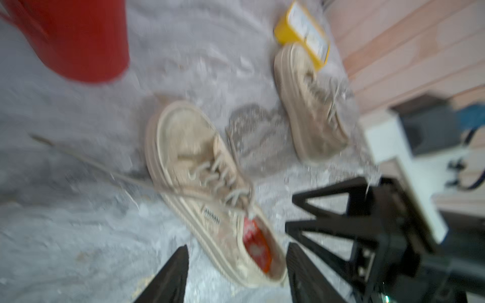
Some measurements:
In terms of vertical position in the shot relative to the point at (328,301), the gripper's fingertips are further up.
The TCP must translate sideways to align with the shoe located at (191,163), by 54 mm left.
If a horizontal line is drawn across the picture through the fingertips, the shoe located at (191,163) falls above it.
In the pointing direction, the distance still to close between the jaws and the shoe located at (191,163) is 109 mm.
